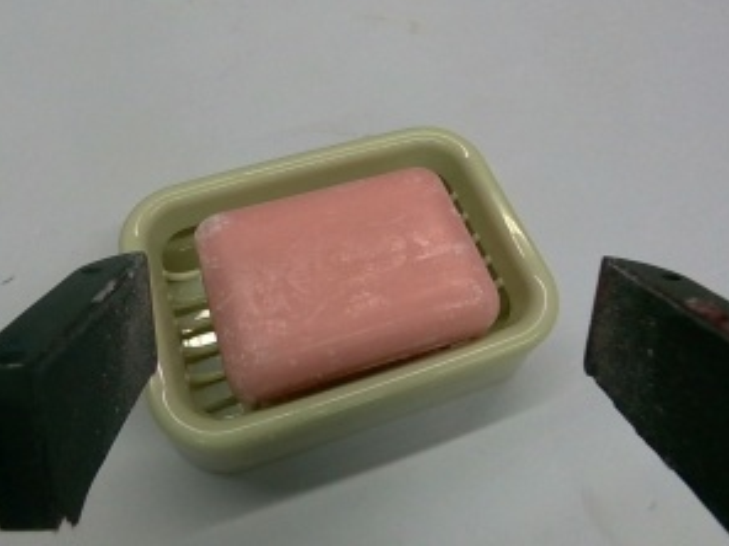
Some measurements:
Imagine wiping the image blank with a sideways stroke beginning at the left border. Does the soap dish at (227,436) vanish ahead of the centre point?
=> yes
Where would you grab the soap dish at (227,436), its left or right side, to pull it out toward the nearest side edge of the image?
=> left
